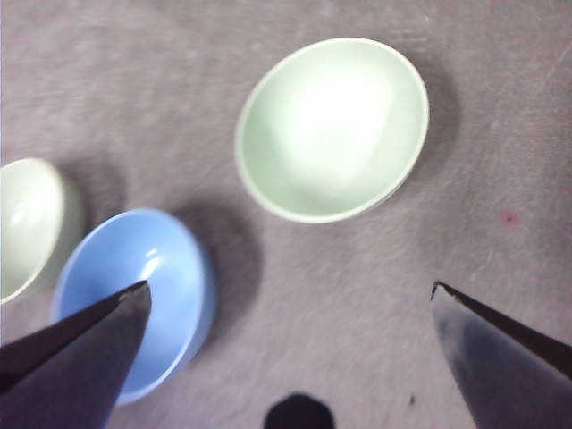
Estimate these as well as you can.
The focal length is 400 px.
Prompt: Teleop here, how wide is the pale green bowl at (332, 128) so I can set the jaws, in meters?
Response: 0.137 m.

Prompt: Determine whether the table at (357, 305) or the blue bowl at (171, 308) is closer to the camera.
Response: The table.

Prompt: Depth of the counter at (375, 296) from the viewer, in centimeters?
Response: 28.9 cm.

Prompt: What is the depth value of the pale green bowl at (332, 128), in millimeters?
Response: 333 mm.

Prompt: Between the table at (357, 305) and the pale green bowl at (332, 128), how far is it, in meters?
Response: 0.144 m.

